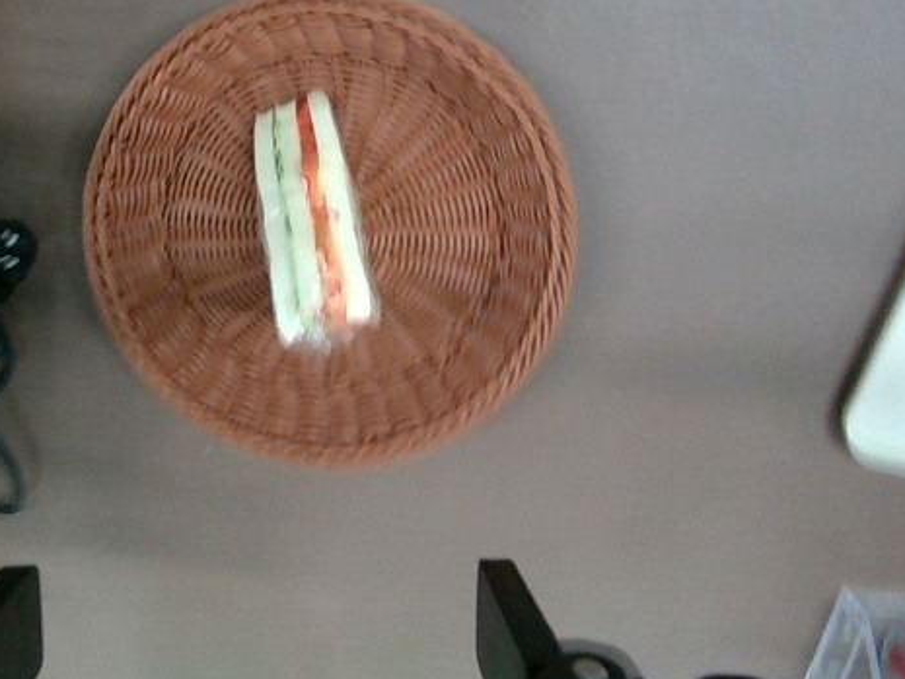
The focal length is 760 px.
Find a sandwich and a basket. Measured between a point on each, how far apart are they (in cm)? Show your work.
Sandwich: pixel (310, 222), depth ≈ 40.6 cm
Basket: pixel (168, 318), depth ≈ 48.3 cm
Difference across the image ≈ 11.1 cm
Depth difference = 48.3 - 40.6 = 7.7 cm
Straight-line distance = √(difference across the image² + depth difference²) = √(11.1² + 7.7²) = 13.5 cm
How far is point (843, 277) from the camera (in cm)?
49.6
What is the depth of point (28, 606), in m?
0.138
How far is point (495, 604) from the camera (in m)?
0.138
